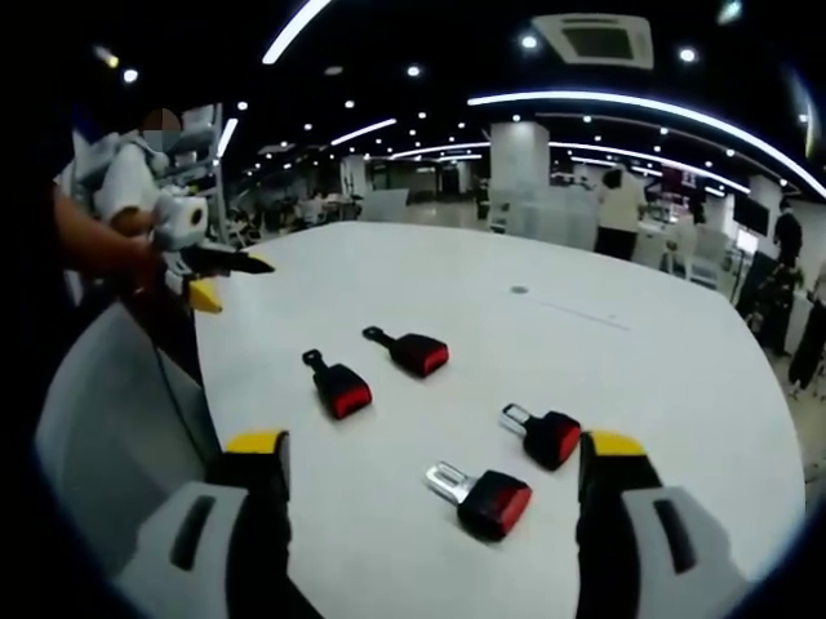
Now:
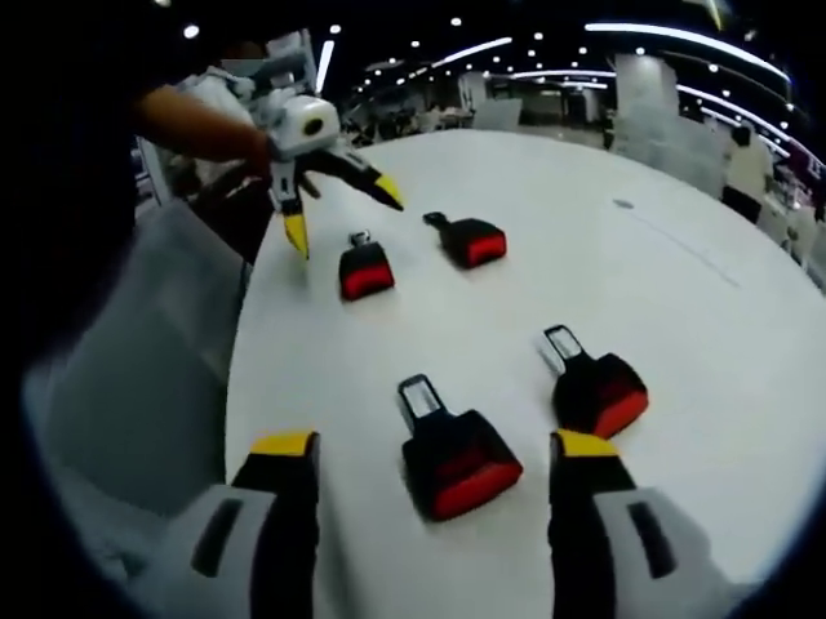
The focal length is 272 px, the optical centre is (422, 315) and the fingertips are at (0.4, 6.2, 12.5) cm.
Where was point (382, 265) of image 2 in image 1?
[361, 385]
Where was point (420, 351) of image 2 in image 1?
[419, 446]
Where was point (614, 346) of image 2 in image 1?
[550, 406]
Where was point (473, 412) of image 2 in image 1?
[489, 471]
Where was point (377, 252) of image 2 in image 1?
[349, 374]
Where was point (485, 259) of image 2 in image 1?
[435, 367]
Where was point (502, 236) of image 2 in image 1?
[445, 347]
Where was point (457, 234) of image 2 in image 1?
[405, 349]
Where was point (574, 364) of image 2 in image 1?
[529, 425]
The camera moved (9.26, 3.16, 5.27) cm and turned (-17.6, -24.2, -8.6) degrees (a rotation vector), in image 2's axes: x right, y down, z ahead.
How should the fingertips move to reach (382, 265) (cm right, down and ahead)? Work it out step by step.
In image 1: (361, 385)
Lens distortion: small
Without the rotation = (361, 385) rotated by (17.6, 24.2, 8.6) degrees = (475, 298)
Disparity in x = 475 − 382 = 93 px
Pixels from centre = 475 − 422 = 53 px
Depth = (focal length × move right − pixels from centre × move ahead) ÷ disparity = (272 × 9.26 − 53 × 5.27) ÷ 93 = (2518.72 − 279.31) ÷ 93 = 2239.41 ÷ 93 = 24.1 cm
Right of the camera ≈ -3.6 cm
Down from the camera ≈ -4.6 cm
From the fingertips = (right, down, depth) − fingertips = (-3.6, -4.6, 24.1) − (0.4, 6.2, 12.5) = (-4.0, -10.8, 11.6) cm
Is that point where the fingertips would close? no
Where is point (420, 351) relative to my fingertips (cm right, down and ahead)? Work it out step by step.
In image 1: (419, 446)
Lens distortion: small
Without the rotation = (419, 446) rotated by (17.6, 24.2, 8.6) degrees = (522, 365)
Disparity in x = 522 − 420 = 102 px
Pixels from centre = 522 − 422 = 100 px
Depth = (focal length × move right − pixels from centre × move ahead) ÷ disparity = (272 × 9.26 − 100 × 5.27) ÷ 102 = (2518.72 − 527) ÷ 102 = 1991.72 ÷ 102 = 19.5 cm
Right of the camera = (x − centre x) × depth ÷ focal length = (420 − 422) × 19.5 ÷ 272 = -0.1 cm
Down from the camera = (y − centre y) × depth ÷ focal length = (351 − 315) × 19.5 ÷ 272 = 2.6 cm
From the fingertips = (right, down, depth) − fingertips = (-0.1, 2.6, 19.5) − (0.4, 6.2, 12.5) = (-0.5, -3.6, 7.0) cm
Is that point where the fingertips would close? no
